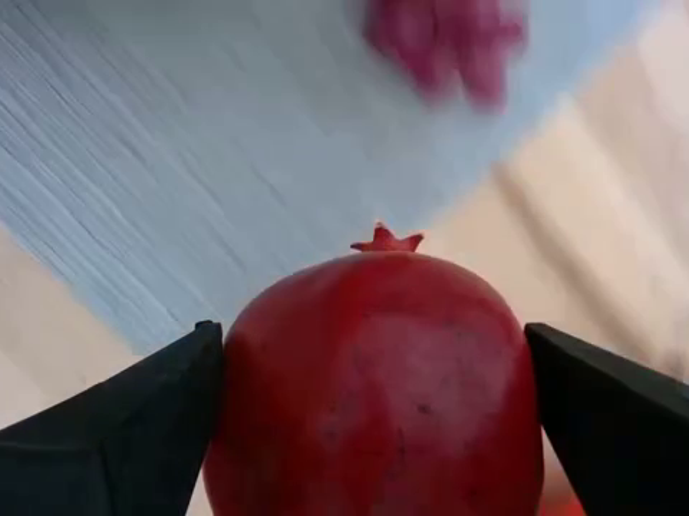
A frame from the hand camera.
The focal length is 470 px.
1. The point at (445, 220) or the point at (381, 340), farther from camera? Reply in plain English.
Of the point at (445, 220) and the point at (381, 340), the more remote from the camera is the point at (445, 220).
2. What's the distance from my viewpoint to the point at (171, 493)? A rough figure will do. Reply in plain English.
The camera sees the point at (171, 493) at a depth of 77 mm.
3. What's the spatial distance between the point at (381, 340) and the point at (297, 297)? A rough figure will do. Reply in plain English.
The straight-line distance between the point at (381, 340) and the point at (297, 297) is 20 mm.
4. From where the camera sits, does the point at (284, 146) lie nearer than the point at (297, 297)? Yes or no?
no
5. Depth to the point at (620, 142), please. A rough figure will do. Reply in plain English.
The depth of the point at (620, 142) is 229 mm.
